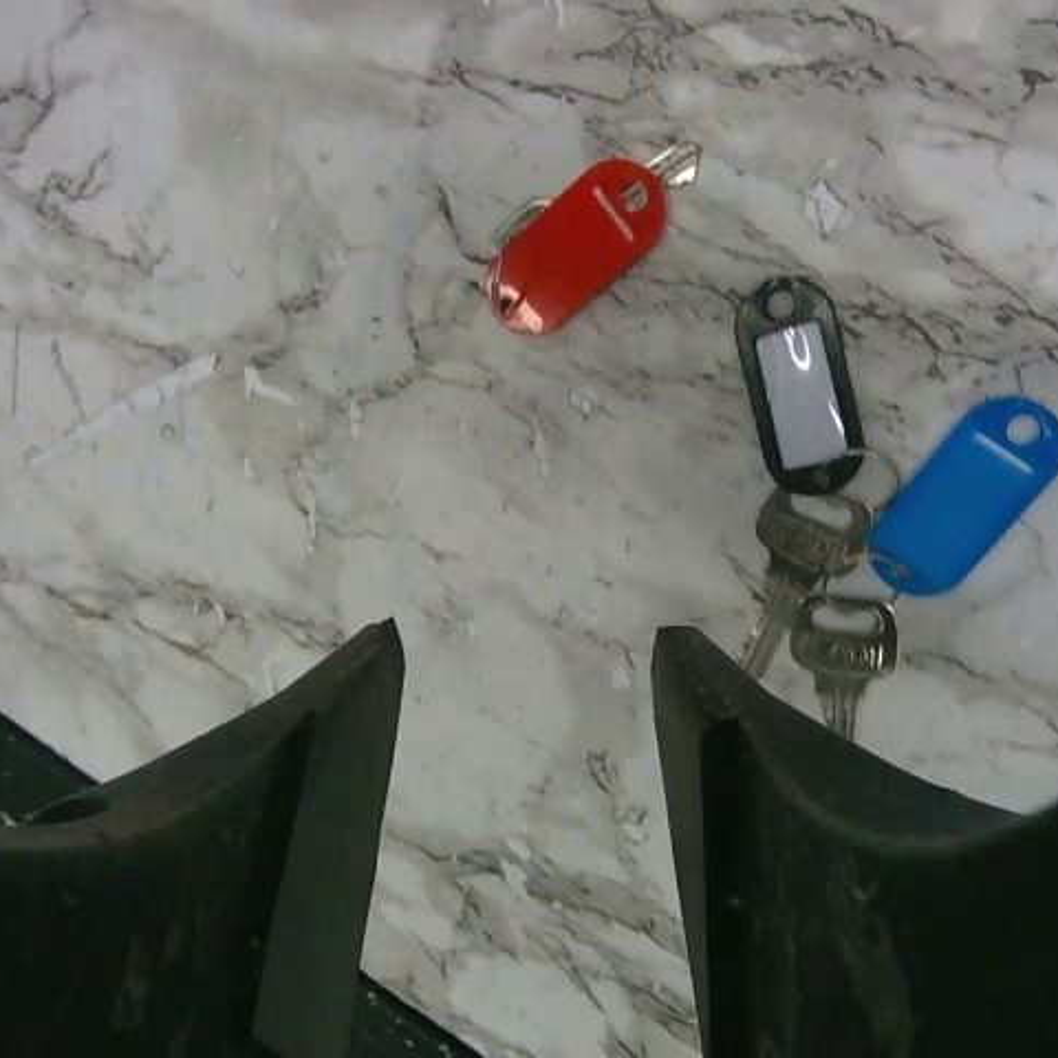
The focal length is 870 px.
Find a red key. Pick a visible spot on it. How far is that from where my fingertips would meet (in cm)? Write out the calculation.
Where the fingertips would meet: at (526, 639), depth ≈ 14.9 cm
Red key: at (609, 219), depth ≈ 19.5 cm
Ahead = object depth - fingertip depth = 19.5 - 14.9 = 4.6 cm
Right of the fingertips ≈ 1.7 cm
Down from the fingertips ≈ -8.9 cm
Total distance = √(ahead² + right² + down²) = √(4.6² + 1.7² + (-8.9)²) = 10.2 cm
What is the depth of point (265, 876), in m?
0.077
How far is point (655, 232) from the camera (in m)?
0.194
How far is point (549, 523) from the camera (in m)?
0.225
